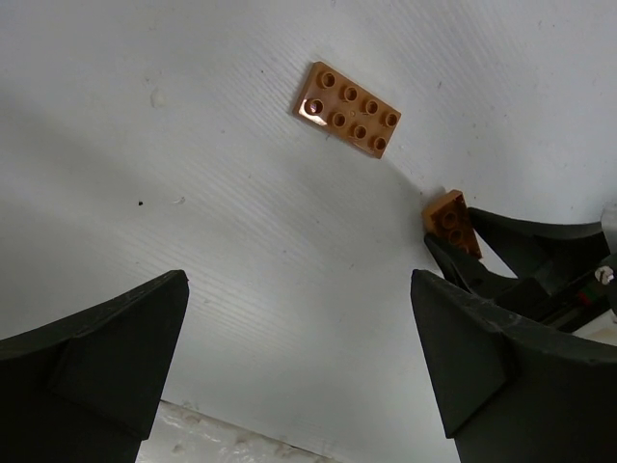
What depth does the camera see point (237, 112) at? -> 8.2 in
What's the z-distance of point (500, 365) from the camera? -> 3.2 in
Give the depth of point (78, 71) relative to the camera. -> 6.9 in
